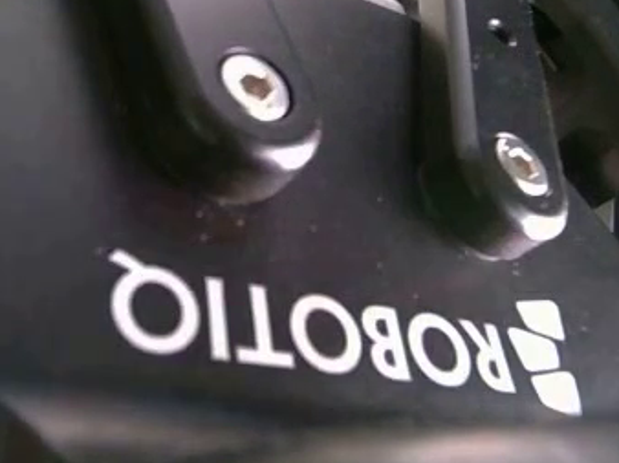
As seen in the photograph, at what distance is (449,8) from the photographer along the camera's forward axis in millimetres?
107

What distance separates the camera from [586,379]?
94 millimetres

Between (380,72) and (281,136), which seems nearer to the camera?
(281,136)

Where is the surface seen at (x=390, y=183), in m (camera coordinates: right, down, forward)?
(0.010, -0.006, 0.090)

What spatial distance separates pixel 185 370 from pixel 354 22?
0.192ft

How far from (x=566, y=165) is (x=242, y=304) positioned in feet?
0.279

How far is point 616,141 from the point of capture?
13.1 cm

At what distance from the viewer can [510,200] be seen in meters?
0.089

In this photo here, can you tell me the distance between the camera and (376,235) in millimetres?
85

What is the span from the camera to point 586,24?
0.135 metres

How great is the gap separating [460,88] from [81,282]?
0.057m

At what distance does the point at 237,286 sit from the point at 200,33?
0.026 m

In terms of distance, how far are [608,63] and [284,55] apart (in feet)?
0.251

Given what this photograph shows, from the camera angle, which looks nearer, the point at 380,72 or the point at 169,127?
the point at 169,127

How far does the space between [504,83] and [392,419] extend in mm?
51

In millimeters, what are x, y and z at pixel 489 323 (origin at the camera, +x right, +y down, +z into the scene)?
(20, 10, 89)

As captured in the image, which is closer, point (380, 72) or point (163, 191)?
point (163, 191)

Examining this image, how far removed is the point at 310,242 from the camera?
7.9cm

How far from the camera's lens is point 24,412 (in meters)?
0.055

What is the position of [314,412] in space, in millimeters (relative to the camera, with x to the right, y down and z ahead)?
(0, 17, 70)

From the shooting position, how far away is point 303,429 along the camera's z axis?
69mm
